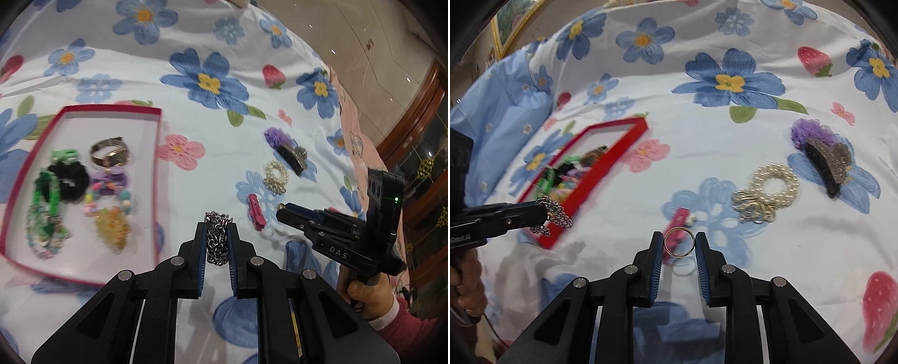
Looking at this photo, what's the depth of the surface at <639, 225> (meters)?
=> 0.185 m
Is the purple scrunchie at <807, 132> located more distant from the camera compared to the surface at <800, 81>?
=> No
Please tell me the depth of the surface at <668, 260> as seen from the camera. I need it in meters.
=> 0.153 m
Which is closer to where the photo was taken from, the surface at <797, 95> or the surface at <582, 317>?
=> The surface at <582, 317>
